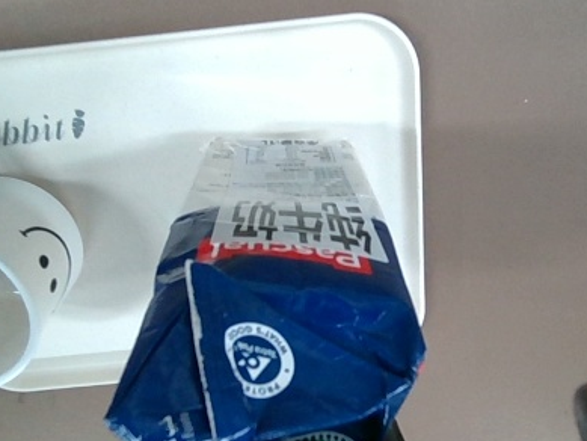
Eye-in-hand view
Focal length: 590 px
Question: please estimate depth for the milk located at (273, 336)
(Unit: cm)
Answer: 13.0

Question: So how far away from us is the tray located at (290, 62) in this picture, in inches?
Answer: 12.7

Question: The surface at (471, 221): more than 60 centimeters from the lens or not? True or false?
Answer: False

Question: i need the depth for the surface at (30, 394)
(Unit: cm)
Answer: 41.9

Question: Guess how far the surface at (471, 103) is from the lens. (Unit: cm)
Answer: 33.6

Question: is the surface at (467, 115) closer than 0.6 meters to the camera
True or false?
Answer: True

